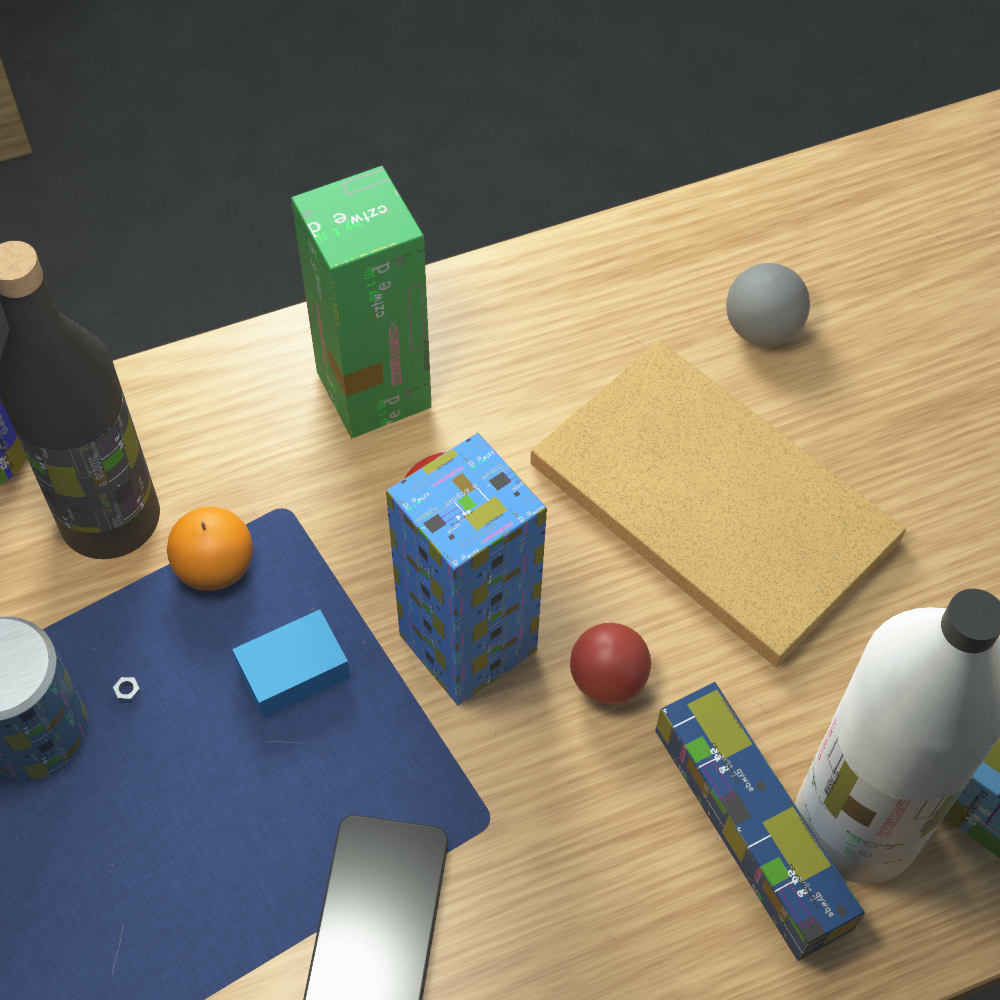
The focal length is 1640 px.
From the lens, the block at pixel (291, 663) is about 1.1 m away.
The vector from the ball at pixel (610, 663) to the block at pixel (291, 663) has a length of 0.2 m.
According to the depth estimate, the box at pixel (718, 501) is 1.2 m from the camera.
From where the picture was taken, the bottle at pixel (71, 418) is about 1.1 m away.
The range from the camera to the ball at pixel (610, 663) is 1.1 m.
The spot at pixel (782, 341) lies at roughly 1.3 m from the camera.
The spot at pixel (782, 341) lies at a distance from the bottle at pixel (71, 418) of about 0.6 m.
